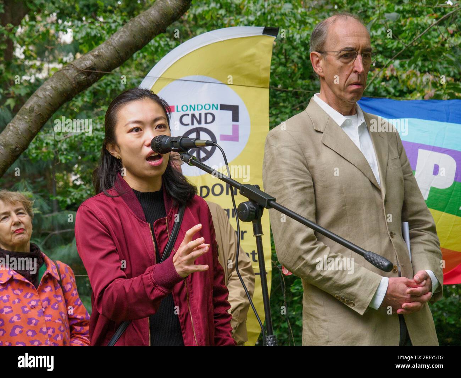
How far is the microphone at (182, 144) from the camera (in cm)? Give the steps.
Opposite edges: (150, 144), (214, 144)
Real size across the line of sight: about 21.8 cm
Size in the image = 214 - 150 = 64 px
Focal length: about 550 px
Depth = focal length * real size / size in the image = 550 * 21.8 / 64 = 187.3 cm
